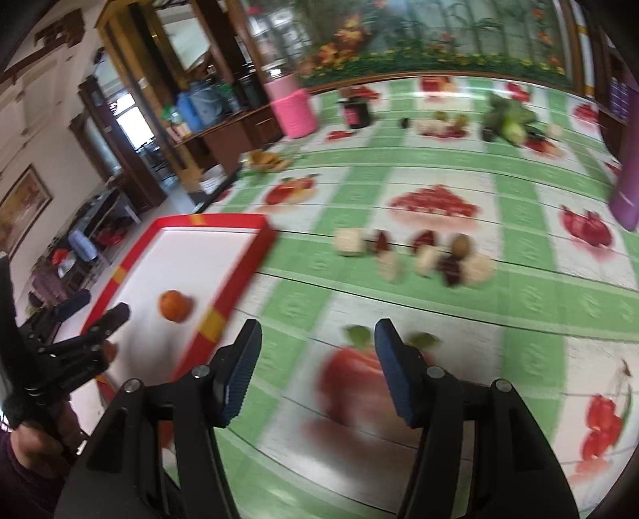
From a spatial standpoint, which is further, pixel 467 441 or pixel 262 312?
pixel 262 312

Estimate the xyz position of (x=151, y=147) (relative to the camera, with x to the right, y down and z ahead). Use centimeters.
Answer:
(-285.9, -201.7, 320.1)

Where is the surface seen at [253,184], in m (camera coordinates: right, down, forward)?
(-0.111, -0.138, 0.402)

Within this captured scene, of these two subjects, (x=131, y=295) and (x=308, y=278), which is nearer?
(x=308, y=278)

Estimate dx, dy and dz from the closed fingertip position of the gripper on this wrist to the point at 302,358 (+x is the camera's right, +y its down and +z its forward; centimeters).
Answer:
(-1.2, 3.3, 4.0)

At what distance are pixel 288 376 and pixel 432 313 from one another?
0.113m

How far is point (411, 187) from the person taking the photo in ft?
0.842

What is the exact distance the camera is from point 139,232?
2706mm

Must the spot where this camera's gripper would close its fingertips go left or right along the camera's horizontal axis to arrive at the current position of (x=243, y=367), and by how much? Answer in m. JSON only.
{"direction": "left", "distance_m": 0.029}

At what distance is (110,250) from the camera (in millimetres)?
2900

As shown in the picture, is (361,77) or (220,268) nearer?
(220,268)

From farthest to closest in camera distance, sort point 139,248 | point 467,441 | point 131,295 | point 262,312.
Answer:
point 139,248 > point 131,295 > point 262,312 > point 467,441

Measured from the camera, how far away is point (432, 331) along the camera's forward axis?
5.93 inches

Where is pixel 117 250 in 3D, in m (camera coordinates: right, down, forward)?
(-2.937, -0.190, 2.733)

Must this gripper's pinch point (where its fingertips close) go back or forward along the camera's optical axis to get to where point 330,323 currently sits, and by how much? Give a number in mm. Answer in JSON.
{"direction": "forward", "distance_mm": 53}

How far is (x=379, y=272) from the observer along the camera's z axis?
0.199 meters

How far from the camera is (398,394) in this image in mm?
76

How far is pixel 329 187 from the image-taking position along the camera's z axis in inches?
12.16

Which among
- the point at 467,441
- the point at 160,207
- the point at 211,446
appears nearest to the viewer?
the point at 211,446

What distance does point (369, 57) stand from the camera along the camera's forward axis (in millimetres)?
920

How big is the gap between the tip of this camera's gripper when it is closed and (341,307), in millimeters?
62

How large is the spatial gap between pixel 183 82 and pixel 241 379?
2.402 meters

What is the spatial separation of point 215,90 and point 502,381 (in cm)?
180.2

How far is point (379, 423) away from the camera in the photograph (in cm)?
12.4

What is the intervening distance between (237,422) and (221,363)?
11.0 cm

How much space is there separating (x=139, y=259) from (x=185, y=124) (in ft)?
5.594

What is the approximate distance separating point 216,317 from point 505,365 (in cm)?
22.7
